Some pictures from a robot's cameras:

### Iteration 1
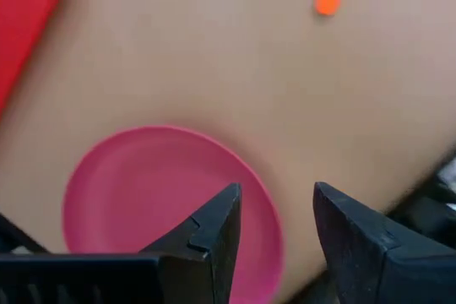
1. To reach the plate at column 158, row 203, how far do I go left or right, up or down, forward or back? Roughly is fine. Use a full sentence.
In the end effector's own frame, reaching the plate at column 158, row 203 takes a move of 13 centimeters to the left, 12 centimeters down and 19 centimeters forward.

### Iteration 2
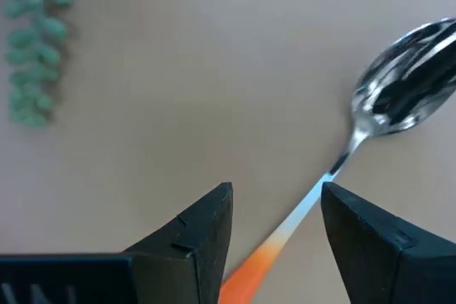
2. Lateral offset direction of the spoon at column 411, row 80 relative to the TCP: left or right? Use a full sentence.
To line up with the spoon at column 411, row 80, the gripper must shift right.
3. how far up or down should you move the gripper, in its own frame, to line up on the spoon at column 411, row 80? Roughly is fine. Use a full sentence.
For the arm to point straight at the spoon at column 411, row 80, its up/down shift in the gripper's own frame is 4 centimeters up.
